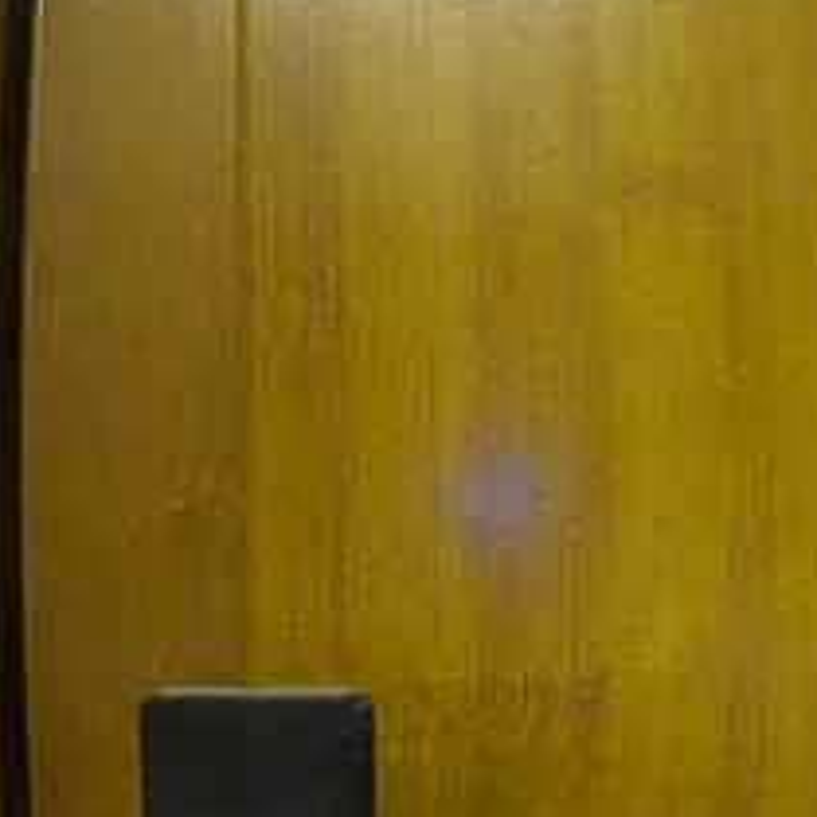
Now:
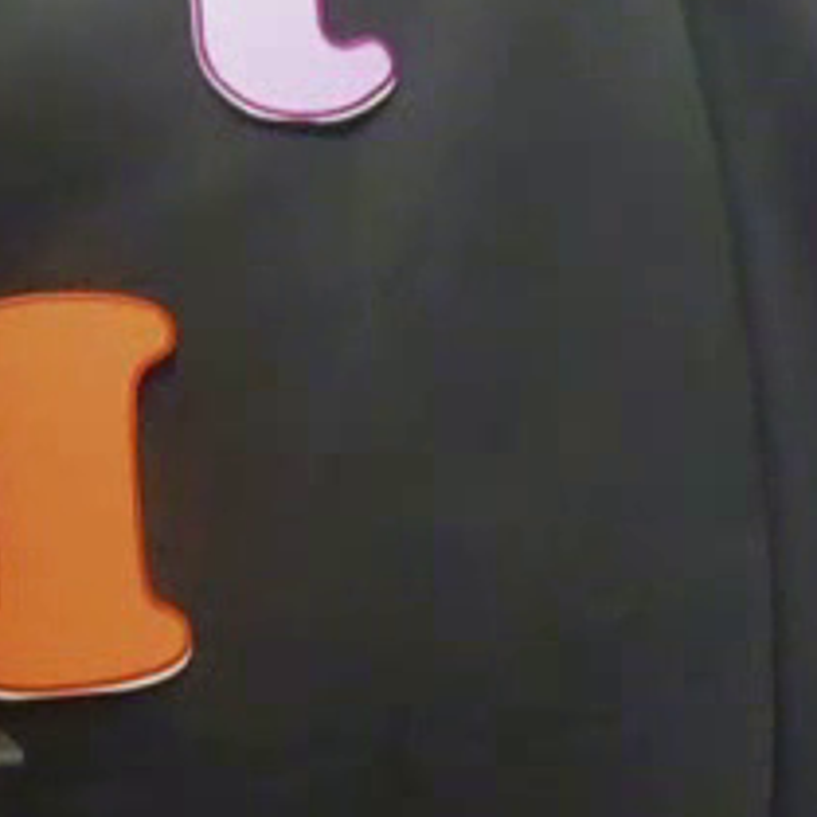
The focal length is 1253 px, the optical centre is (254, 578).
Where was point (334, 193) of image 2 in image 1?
out of view
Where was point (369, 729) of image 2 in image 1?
out of view
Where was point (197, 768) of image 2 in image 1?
out of view
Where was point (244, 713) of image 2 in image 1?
out of view
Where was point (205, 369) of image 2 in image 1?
out of view
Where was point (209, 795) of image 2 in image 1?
out of view
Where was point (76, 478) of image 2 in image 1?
out of view
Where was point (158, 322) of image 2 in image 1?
out of view
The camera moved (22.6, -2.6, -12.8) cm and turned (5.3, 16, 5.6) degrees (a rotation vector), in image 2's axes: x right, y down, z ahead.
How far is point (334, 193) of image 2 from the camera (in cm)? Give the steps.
Match in image 1: out of view, so can't triangulate
Estimated depth ≈ 61.0 cm
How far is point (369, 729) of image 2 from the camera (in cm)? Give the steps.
Match in image 1: out of view, so can't triangulate
Estimated depth ≈ 60.6 cm
